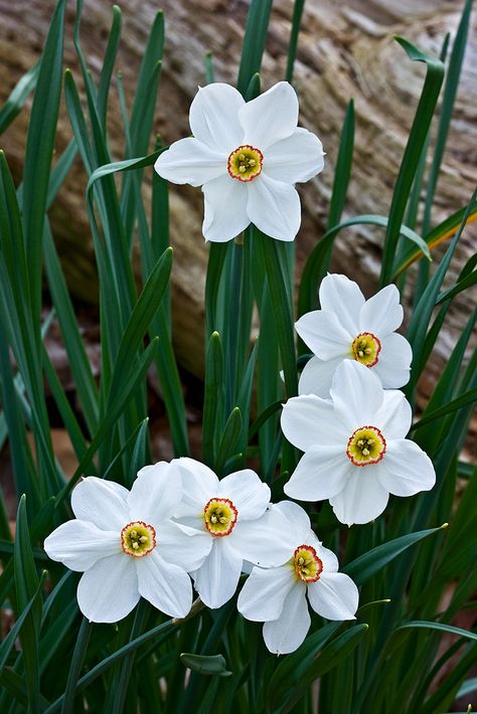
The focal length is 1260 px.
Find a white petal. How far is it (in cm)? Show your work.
Location: (82, 544)
Opposite edges: (44, 546), (120, 542)
Size in pixels = √((120 − 44)² + (546 − 542)²) = 76 px
Physical size ≈ 2.8 cm
Distance from the camera = focal length × physical size / size in pixels = 1260 × 2.8 / 76 = 46.4 cm
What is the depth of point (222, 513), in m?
0.478
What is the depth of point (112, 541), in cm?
47.0
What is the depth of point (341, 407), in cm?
46.9
